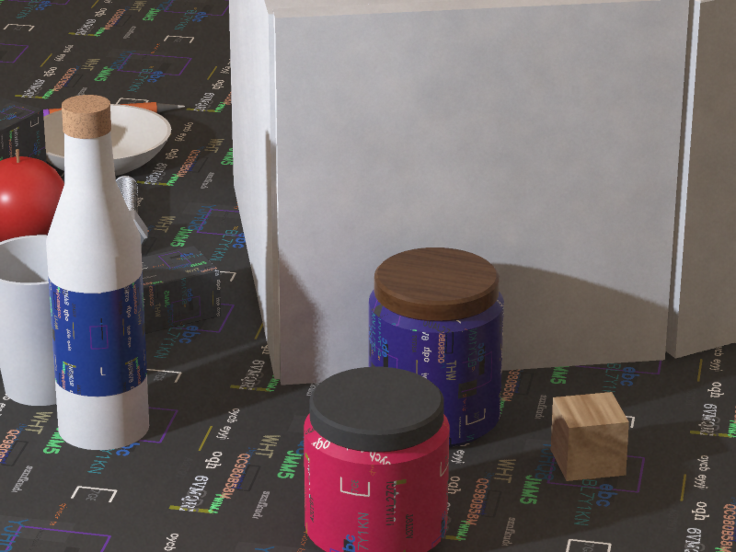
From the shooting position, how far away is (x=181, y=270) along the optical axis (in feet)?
5.491

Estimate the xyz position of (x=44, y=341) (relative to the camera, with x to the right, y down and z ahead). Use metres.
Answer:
(-0.214, 0.043, 1.549)

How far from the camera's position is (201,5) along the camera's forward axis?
2272 millimetres

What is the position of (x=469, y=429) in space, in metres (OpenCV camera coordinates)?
(0.066, 0.100, 1.521)

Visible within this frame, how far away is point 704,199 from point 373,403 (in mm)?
322

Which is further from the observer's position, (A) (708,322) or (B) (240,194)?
(B) (240,194)

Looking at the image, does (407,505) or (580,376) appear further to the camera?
(580,376)

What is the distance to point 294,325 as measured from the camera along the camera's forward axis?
158.3 centimetres

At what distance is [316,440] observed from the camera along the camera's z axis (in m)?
1.387

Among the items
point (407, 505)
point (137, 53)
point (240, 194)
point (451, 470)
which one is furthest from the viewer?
point (137, 53)

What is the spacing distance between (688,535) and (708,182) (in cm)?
26.7

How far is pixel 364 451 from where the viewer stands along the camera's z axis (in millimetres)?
1369

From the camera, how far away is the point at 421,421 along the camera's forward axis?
4.502ft

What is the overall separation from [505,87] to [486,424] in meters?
0.220

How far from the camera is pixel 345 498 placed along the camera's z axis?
1382 millimetres

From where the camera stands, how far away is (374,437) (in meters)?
1.363

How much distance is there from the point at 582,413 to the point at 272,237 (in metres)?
0.240

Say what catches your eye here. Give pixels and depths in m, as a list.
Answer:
- jar [376, 462]: 1.368 m
- bottle [96, 291]: 1.473 m
